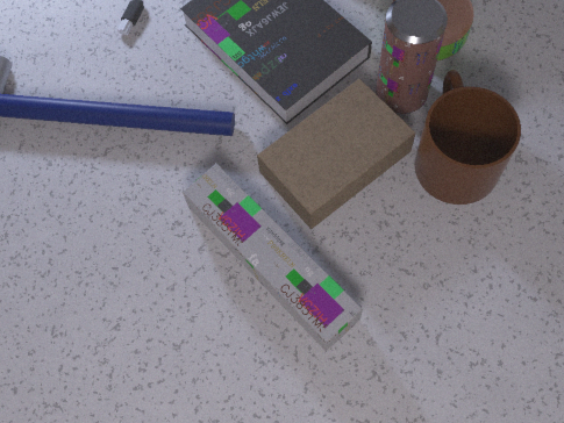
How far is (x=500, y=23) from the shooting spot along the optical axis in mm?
808

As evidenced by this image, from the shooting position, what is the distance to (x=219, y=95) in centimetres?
79.1

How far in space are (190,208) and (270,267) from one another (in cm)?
11.8

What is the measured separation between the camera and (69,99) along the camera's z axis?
77.6cm

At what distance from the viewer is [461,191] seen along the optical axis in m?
0.704

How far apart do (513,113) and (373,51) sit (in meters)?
0.187

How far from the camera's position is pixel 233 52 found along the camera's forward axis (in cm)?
77.4

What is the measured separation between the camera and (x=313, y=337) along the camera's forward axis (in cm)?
68.7

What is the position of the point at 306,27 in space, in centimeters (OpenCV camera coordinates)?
(2.6, -19.4, 78.2)

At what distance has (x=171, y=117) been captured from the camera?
756 mm

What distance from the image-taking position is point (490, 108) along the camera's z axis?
703 millimetres

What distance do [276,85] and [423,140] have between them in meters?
0.165

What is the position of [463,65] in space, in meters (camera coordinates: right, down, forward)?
(0.190, -0.153, 0.791)

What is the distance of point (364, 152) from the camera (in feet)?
2.336

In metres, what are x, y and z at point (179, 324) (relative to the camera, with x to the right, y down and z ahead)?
(-0.097, 0.107, 0.701)

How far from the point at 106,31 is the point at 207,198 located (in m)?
0.264
